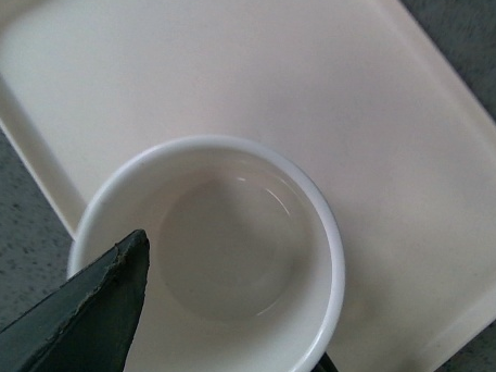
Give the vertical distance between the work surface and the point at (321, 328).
9cm.
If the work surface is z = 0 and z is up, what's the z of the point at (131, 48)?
0cm.
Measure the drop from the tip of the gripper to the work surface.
14cm.
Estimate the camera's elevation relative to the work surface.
24cm.
